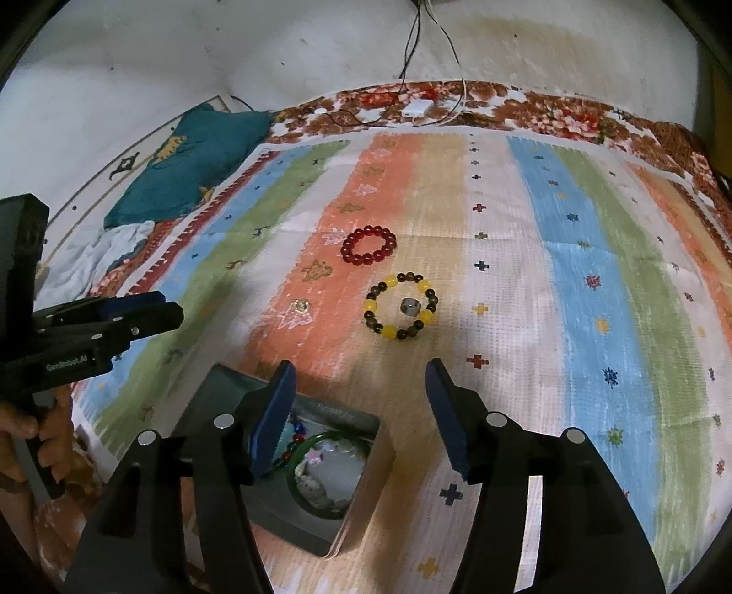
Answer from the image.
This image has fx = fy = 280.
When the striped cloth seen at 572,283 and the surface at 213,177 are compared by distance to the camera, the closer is the striped cloth seen at 572,283.
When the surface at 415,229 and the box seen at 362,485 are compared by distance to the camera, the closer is the box seen at 362,485.
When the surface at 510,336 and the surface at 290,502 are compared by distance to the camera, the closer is the surface at 290,502.
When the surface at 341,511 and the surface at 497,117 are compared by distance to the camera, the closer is the surface at 341,511.
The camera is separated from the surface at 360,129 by 678 millimeters.
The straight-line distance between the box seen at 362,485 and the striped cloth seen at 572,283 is 284 millimeters.
